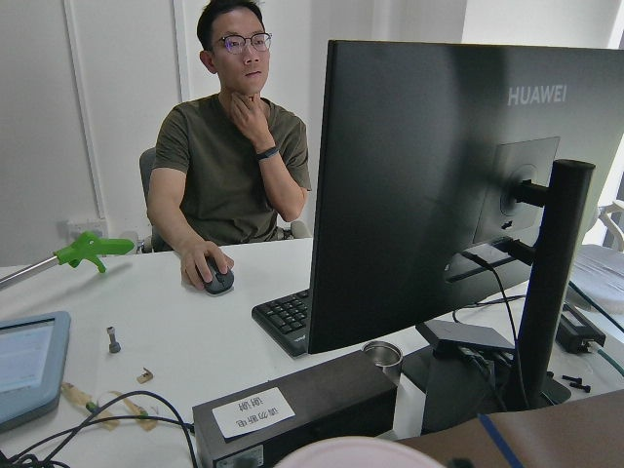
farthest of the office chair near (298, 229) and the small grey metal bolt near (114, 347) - the office chair
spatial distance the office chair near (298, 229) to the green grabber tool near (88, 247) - 695 millimetres
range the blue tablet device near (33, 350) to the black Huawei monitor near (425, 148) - 605 millimetres
